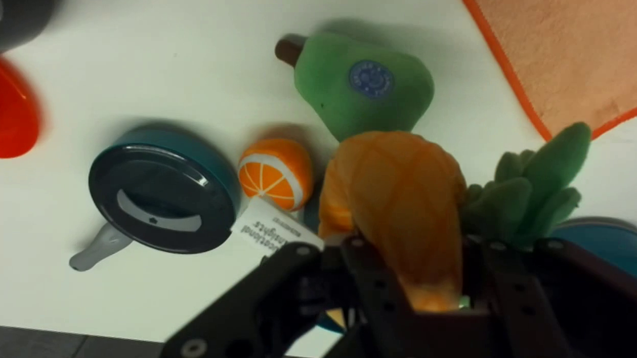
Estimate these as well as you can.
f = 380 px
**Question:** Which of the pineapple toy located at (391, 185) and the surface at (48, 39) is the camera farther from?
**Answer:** The surface at (48, 39)

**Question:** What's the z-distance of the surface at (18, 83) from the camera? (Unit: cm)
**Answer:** 26.2 cm

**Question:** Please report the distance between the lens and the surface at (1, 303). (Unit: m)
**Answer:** 0.442 m

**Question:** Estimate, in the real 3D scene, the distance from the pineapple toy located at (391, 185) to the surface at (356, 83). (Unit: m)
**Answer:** 0.077 m

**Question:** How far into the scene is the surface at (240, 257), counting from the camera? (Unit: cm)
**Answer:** 36.0 cm

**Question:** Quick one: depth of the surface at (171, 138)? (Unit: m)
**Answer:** 0.267 m

